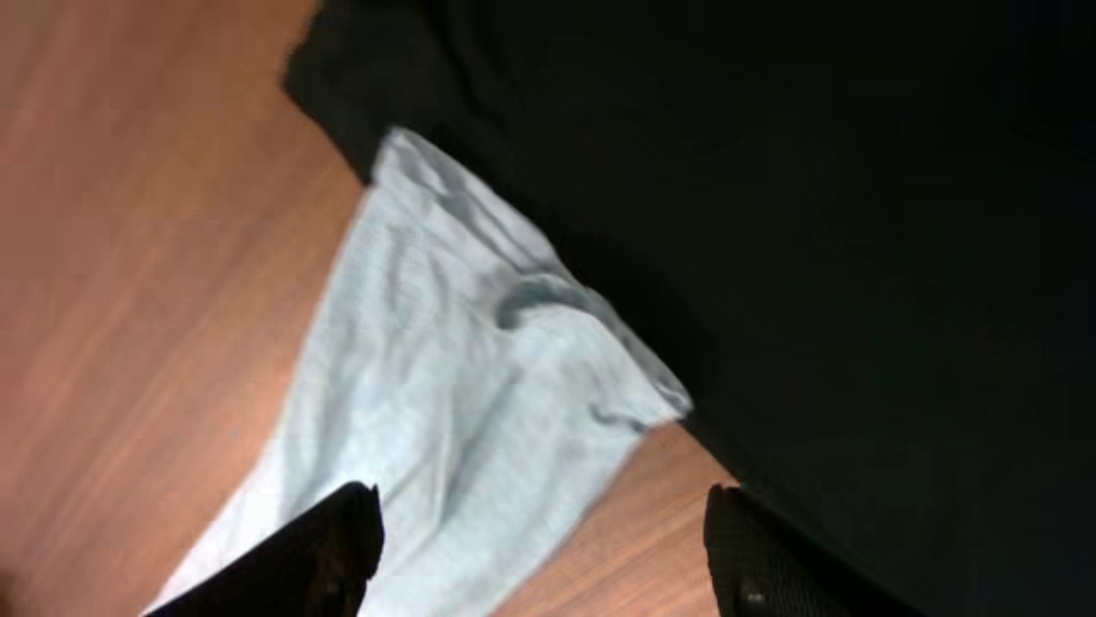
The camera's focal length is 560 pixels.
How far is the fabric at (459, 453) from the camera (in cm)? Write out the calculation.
Actual size ≈ 18.1 cm
Edges: (296, 372), (583, 515)
Apparent size = sqrt((583 - 296)^2 + (515 - 372)^2) = 321 px
Distance from the camera = focal length * actual size / apparent size = 560 * 18.1 / 321 = 31.6 cm
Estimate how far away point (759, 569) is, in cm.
7.4
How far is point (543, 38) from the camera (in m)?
0.254
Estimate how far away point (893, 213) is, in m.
0.215
